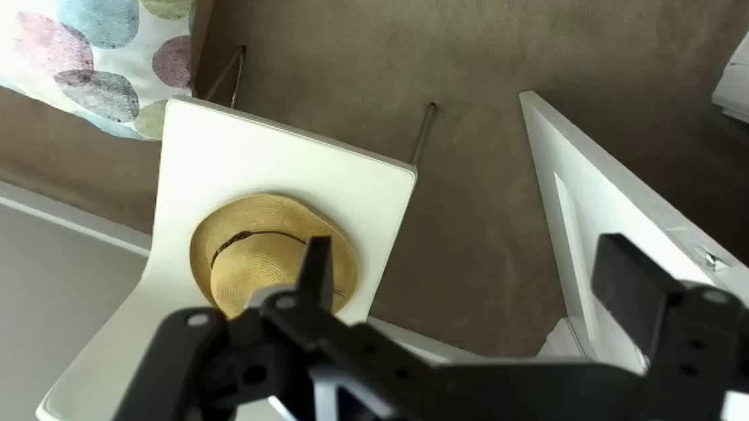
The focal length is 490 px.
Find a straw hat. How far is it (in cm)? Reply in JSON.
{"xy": [261, 267], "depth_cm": 79.4}
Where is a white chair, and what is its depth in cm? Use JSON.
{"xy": [264, 147], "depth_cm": 81.0}
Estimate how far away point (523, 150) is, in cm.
124.4
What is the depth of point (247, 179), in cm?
83.8
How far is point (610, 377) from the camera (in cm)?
9.2
